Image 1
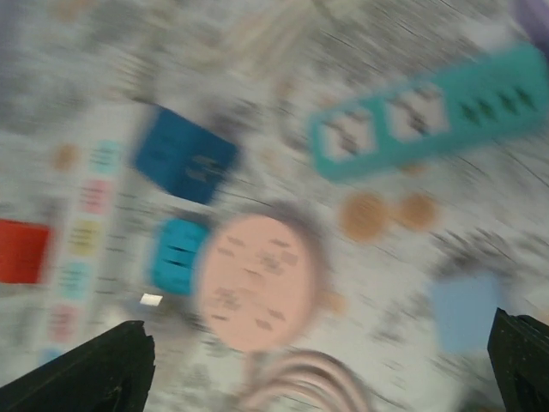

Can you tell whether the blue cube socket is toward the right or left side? left
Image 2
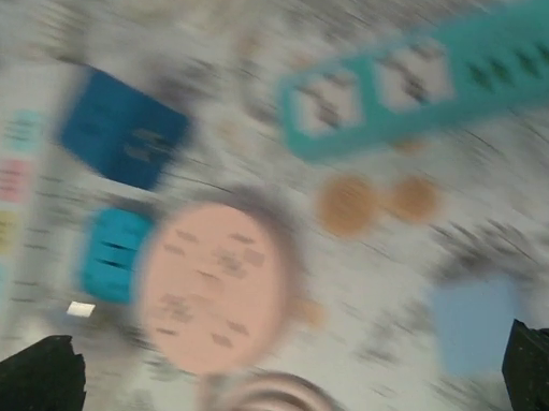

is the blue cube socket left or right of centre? left
